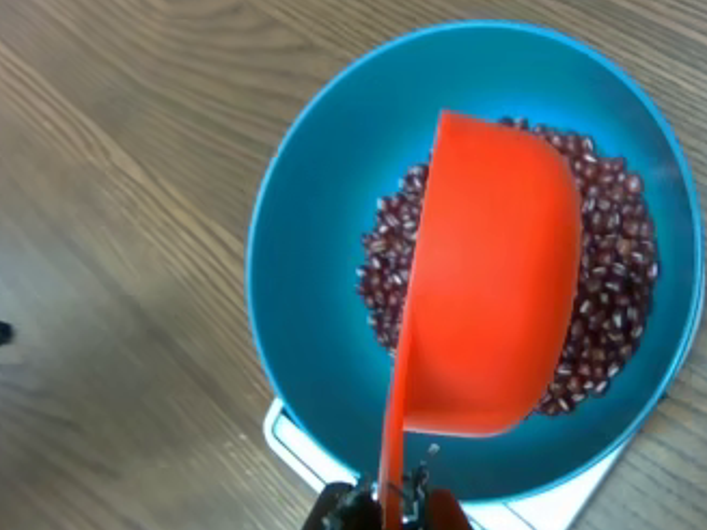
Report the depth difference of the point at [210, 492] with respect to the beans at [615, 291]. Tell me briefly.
15.4cm more distance.
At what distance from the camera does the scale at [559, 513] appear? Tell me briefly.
That's 28.6cm.
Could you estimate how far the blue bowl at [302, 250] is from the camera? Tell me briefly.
The blue bowl at [302, 250] sits about 29.6cm away.
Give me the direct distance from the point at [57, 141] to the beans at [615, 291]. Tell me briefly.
Around 40.7cm, point to point.
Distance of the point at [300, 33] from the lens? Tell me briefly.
I'd estimate 40.9cm.
